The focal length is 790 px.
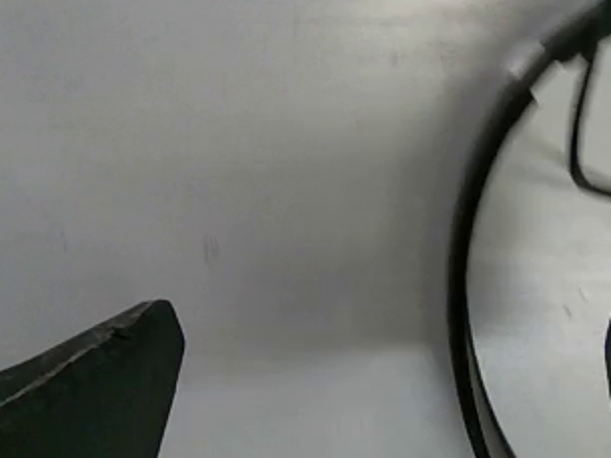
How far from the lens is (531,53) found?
0.168 m

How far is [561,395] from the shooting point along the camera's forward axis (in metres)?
0.188

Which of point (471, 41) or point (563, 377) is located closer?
point (471, 41)

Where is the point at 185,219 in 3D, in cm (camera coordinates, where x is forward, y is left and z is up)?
(17.5, 2.5, 0.2)

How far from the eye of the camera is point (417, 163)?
17.3 centimetres

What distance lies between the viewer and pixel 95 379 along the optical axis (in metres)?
0.121

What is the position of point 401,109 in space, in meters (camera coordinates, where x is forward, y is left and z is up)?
(0.170, -0.021, 0.026)

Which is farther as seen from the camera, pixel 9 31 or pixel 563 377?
pixel 563 377

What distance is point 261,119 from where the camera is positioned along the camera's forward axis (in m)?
0.170

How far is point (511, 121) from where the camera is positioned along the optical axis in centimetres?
16.5

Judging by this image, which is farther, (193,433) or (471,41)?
(193,433)

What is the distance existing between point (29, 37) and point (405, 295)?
0.314 ft

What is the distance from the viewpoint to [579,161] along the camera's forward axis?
17.4 cm

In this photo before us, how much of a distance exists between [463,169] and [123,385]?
86mm

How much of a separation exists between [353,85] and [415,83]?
1.3 centimetres

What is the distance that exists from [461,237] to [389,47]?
44 millimetres

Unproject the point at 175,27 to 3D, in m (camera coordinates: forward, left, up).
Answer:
(0.165, 0.026, 0.041)

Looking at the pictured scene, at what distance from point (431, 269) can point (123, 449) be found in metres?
0.080

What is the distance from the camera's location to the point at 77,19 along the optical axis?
0.540ft

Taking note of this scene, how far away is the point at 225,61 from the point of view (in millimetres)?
167

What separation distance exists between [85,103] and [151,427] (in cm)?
6.8
